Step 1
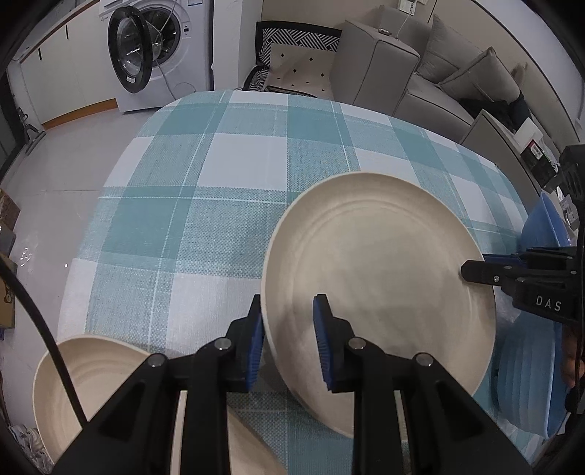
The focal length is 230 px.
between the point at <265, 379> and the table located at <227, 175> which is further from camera The table located at <227, 175>
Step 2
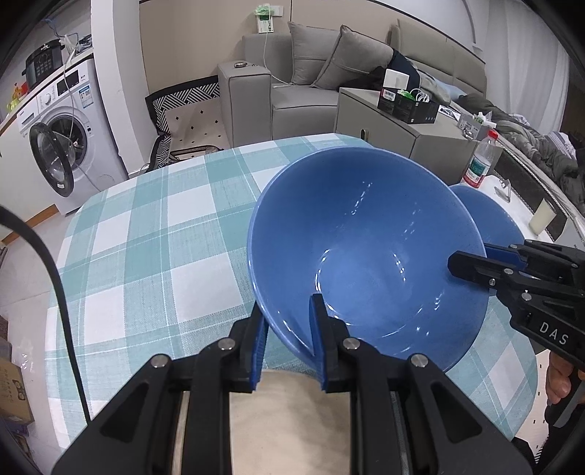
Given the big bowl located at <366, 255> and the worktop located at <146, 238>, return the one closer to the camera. The big bowl
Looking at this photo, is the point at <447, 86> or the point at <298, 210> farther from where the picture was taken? The point at <447, 86>
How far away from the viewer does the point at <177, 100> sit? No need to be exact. 121 cm
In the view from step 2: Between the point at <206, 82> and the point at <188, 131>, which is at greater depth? The point at <188, 131>
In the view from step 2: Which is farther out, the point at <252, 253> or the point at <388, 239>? The point at <388, 239>
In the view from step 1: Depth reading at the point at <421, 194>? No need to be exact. 18 cm
